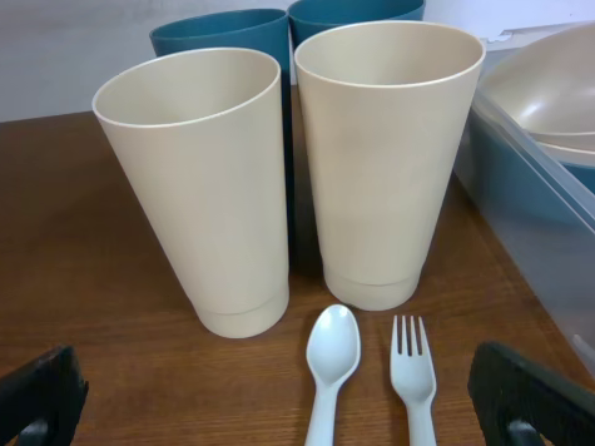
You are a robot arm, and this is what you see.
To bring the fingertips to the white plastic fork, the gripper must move 79 millimeters to the right, 113 millimeters down and 111 millimeters forward.
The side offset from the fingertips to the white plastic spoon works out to 34 millimeters to the right.
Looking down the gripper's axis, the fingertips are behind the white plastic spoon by 126 millimeters.
